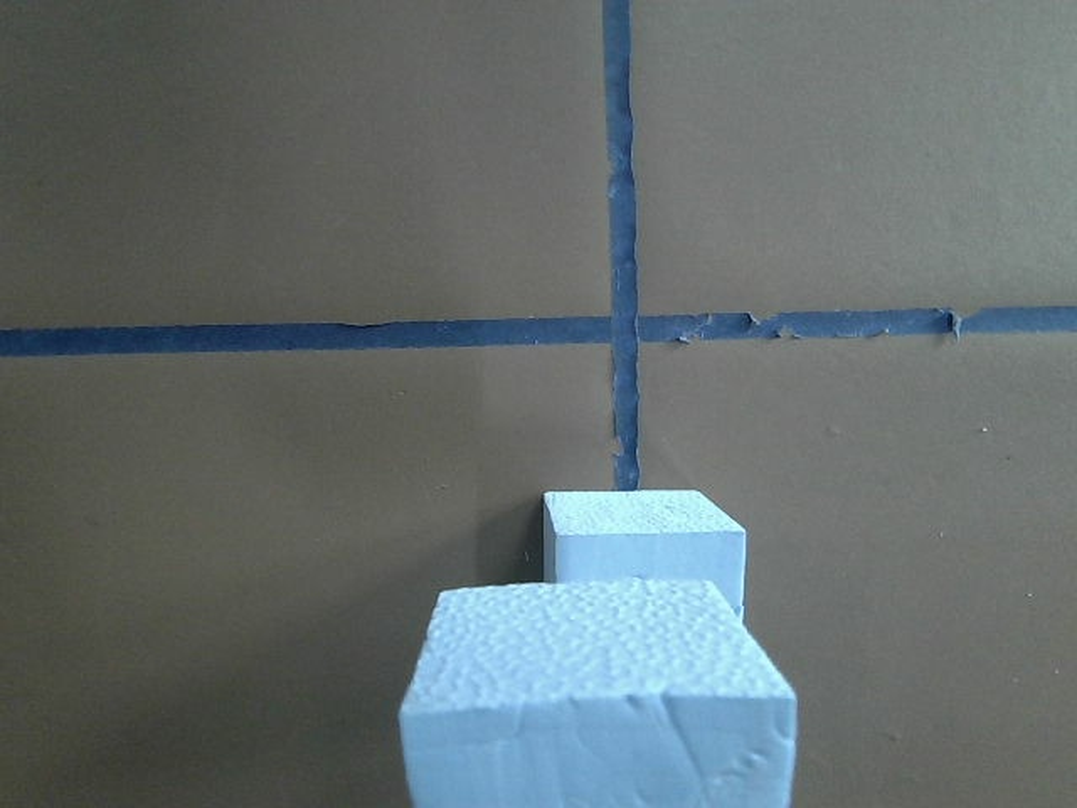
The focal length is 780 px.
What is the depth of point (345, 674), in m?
0.298
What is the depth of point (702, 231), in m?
0.290
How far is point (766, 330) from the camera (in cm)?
29.5
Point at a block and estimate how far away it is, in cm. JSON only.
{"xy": [618, 694], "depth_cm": 12.6}
